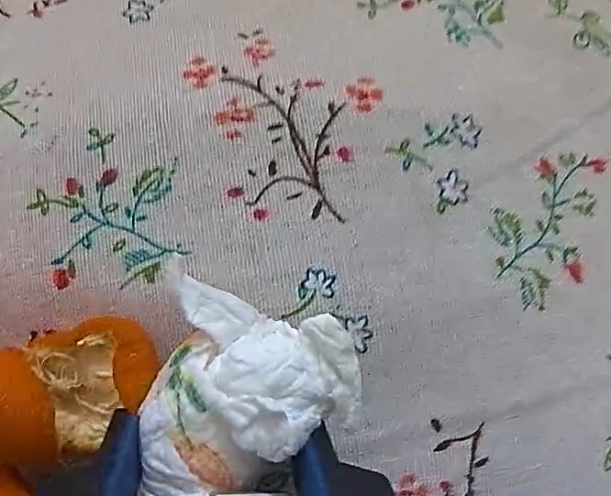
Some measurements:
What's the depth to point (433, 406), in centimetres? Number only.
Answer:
13.3
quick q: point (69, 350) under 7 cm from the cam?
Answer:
No
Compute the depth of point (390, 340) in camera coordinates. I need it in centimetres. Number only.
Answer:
13.6
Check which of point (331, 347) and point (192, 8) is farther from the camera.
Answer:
point (192, 8)
